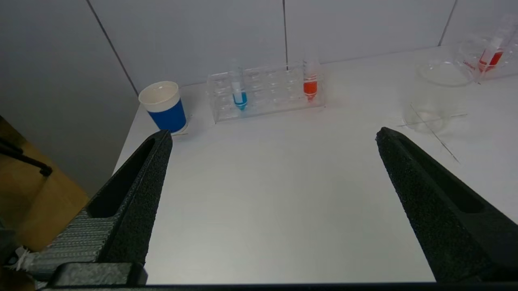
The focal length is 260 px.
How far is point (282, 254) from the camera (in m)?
0.344
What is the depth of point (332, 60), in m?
0.669
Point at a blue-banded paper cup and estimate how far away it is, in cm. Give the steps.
Position in the image: (159, 96)
Edges: (148, 112), (181, 104)
Size in the image = √((181 − 148)² + (112 − 104)²) = 34 px
True size ≈ 6.4 cm
Distance from the camera = focal length × true size ÷ size in the image = 260 × 6.4 ÷ 34 = 48.9 cm
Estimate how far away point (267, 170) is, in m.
0.444
